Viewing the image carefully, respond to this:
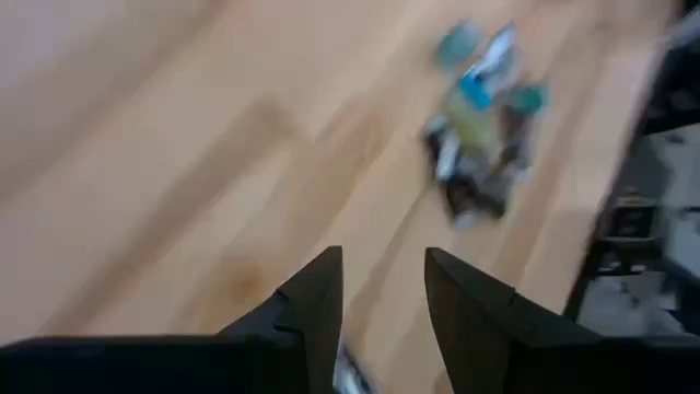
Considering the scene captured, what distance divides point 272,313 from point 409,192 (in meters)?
0.210

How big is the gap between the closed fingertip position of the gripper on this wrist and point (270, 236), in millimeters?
123

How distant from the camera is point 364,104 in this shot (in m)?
0.257

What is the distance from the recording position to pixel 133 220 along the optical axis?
0.186m

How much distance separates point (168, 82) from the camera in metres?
0.201

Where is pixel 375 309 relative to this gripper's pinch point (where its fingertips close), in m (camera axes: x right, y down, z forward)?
(0.005, 0.055, 0.132)

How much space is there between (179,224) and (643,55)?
0.564m

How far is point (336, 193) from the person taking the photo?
23.9cm

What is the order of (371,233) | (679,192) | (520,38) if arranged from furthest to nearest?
(679,192) → (520,38) → (371,233)

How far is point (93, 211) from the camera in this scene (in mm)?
179

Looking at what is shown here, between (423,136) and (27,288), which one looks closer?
(27,288)

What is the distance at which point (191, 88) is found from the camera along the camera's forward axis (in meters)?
0.206

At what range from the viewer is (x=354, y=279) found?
238 millimetres

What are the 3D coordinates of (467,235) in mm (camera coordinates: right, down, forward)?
(92, 29, 284)

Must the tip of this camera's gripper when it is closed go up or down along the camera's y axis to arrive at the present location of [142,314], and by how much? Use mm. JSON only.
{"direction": "down", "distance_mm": 41}

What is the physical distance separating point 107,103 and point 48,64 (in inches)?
1.21

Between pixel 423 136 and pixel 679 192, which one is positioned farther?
pixel 679 192

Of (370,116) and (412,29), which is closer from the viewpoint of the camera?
(370,116)

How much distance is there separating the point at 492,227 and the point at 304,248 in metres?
0.165

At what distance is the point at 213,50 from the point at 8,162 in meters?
0.118

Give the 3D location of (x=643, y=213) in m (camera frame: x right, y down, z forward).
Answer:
(0.274, 0.013, 0.330)

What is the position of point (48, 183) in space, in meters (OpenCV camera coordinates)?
(-0.150, -0.008, 0.172)

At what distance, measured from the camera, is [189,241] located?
19.7cm

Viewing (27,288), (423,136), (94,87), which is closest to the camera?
(27,288)

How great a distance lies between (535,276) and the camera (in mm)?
313

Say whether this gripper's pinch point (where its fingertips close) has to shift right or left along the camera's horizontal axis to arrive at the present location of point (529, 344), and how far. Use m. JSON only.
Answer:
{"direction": "right", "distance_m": 0.018}

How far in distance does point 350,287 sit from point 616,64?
42.2 centimetres
